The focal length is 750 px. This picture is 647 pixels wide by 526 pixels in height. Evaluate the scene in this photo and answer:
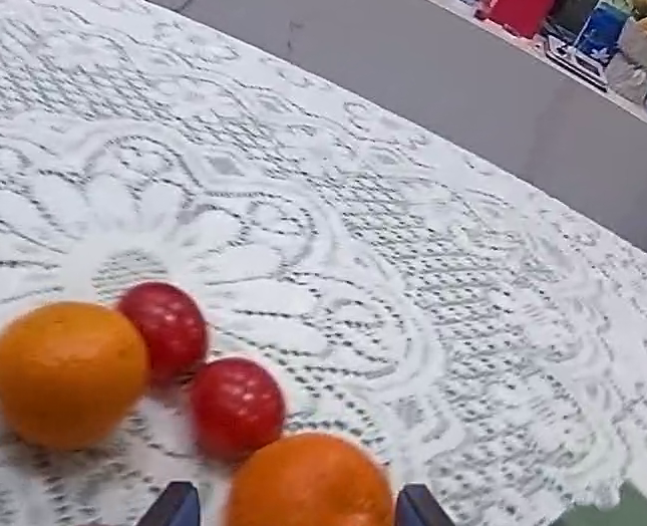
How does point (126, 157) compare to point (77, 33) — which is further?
point (77, 33)

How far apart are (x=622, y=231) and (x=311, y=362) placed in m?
1.458

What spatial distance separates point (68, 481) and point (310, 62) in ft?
4.694

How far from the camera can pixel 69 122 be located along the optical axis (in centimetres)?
34.7

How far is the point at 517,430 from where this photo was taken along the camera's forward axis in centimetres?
29.8

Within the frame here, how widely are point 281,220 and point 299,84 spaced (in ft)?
0.567

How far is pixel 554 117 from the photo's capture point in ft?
4.909

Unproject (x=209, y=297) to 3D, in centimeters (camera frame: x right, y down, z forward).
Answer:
(-4.4, 1.3, 28.6)

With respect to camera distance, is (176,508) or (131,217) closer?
(176,508)

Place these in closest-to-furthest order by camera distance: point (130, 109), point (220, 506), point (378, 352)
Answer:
point (220, 506) → point (378, 352) → point (130, 109)

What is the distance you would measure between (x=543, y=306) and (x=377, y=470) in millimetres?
223

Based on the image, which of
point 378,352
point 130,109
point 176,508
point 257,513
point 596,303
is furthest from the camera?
point 596,303

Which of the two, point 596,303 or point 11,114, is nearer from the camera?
point 11,114

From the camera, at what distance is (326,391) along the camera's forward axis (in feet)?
0.888

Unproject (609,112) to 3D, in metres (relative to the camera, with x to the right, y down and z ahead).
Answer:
(0.592, -0.318, 1.465)

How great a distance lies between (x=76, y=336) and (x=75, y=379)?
13mm

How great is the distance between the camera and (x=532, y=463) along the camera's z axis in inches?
11.20

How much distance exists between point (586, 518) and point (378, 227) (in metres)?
0.250

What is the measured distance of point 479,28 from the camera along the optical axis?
4.748 feet

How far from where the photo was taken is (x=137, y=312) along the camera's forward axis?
0.764 ft

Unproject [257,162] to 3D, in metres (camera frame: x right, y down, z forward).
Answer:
(-0.034, -0.052, 0.386)

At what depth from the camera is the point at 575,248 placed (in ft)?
1.555

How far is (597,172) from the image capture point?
1526mm
